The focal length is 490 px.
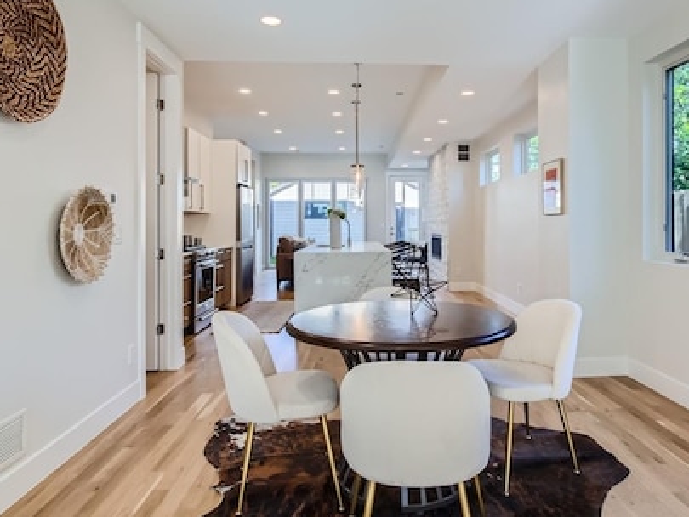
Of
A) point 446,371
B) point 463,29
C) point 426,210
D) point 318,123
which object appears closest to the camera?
point 446,371

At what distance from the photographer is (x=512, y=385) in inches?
87.5

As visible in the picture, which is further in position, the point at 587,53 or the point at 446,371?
the point at 587,53

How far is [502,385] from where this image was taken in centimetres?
224

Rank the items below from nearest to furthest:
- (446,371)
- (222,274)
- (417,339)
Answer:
(446,371) → (417,339) → (222,274)

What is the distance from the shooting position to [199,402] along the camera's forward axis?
11.6ft

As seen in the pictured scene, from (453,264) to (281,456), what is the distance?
21.0 feet

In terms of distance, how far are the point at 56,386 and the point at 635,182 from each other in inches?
157

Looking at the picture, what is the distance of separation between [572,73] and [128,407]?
4.00 metres

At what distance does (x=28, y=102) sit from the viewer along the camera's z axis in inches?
88.3

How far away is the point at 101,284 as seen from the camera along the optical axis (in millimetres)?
3012

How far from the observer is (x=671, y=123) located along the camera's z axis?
3365mm

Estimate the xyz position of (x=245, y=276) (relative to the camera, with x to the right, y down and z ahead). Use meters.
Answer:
(-1.54, 0.26, 7.93)

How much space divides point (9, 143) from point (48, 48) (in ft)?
1.66

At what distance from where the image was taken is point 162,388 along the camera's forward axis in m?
3.84

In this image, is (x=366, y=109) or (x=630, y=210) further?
(x=366, y=109)

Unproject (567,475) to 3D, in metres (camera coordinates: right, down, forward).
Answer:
(1.07, 1.03, 2.32)

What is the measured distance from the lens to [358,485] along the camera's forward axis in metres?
2.11

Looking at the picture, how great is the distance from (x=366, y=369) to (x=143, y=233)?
2469 millimetres

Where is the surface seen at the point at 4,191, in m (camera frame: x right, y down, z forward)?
(-1.46, -0.30, 2.21)

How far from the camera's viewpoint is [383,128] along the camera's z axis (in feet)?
27.7

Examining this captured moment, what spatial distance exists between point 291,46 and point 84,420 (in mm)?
2877

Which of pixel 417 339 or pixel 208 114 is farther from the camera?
pixel 208 114
